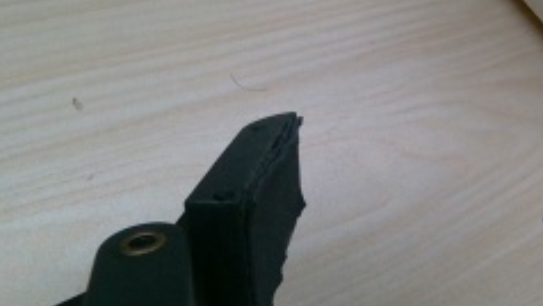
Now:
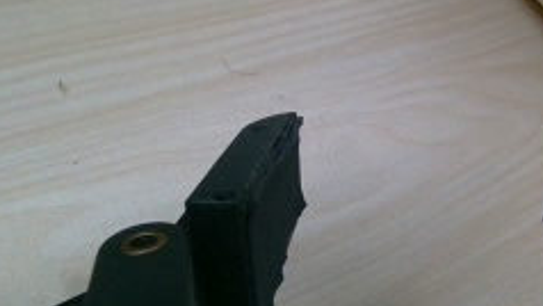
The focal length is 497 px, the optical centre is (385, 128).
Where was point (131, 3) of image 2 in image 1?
[142, 21]
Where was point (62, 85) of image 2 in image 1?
[77, 102]
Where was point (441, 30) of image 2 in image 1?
[444, 46]
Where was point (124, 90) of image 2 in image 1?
[136, 106]
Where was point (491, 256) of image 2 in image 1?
[495, 268]
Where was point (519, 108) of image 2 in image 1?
[520, 122]
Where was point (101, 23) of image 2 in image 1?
[113, 41]
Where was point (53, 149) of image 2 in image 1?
[68, 165]
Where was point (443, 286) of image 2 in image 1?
[449, 297]
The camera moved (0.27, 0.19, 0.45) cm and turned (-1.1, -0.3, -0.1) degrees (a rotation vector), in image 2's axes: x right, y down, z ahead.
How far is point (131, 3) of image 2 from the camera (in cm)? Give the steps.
Match in image 1: (142, 21)
Lens distortion: small
Corrected for the turn = (142, 21) rotated by (1.1, 0.3, 0.1) degrees = (144, 11)
Disparity in x = 144 − 131 = 13 px
Pixels from centre = 144 − 385 = -241 px
Depth = (focal length × move right − pixels from centre × move ahead) / disparity = (497 × 0.27 − (-241) × 0.45) / 13 = (134.19 − (-108.45)) / 13 = 242.64 / 13 = 18.7 cm
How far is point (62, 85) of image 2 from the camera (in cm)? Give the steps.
Match in image 1: (77, 102)
Lens distortion: small
Corrected for the turn = (77, 102) rotated by (1.1, 0.3, 0.1) degrees = (80, 92)
Disparity in x = 80 − 62 = 18 px
Pixels from centre = 80 − 385 = -305 px
Depth = (focal length × move right − pixels from centre × move ahead) / disparity = (497 × 0.27 − (-305) × 0.45) / 18 = (134.19 − (-137.25)) / 18 = 271.44 / 18 = 15.1 cm
